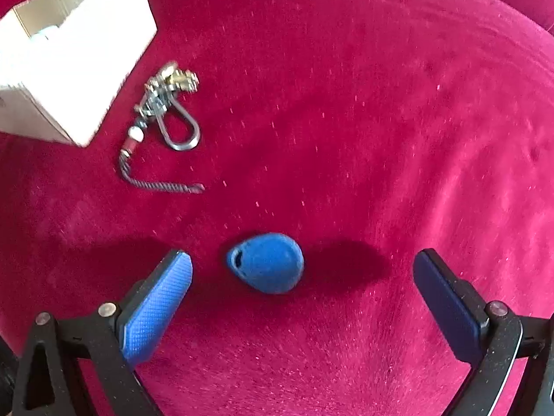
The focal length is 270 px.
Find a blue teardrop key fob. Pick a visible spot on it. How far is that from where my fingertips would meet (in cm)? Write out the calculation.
Where the fingertips would meet: at (308, 250), depth ≈ 12.9 cm
Blue teardrop key fob: at (267, 261), depth ≈ 11.8 cm
Ahead = object depth - fingertip depth = 11.8 - 12.9 = -1.1 cm
Right of the fingertips ≈ -1.9 cm
Down from the fingertips ≈ 0.3 cm
Distance = √(ahead² + right² + down²) = √((-1.1)² + (-1.9)² + 0.3²) = 2.2 cm
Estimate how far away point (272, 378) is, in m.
0.103
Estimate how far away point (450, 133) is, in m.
0.159
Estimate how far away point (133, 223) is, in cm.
12.3
